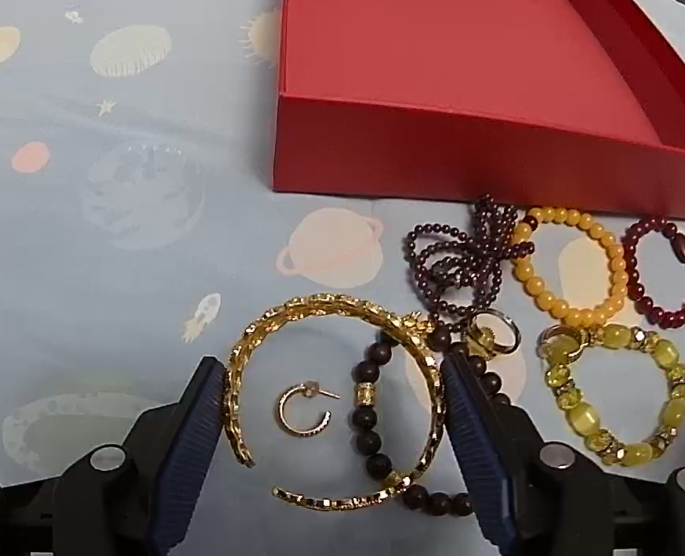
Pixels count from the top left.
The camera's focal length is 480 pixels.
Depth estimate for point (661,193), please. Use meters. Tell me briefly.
Estimated at 0.194 m.

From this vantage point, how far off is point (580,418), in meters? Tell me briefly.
It's 0.158 m away.

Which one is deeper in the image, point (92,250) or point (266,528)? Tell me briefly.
I think point (92,250).

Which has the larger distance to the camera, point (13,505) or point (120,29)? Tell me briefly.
Point (120,29), I'd say.

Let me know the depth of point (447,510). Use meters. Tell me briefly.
Approximately 0.137 m.

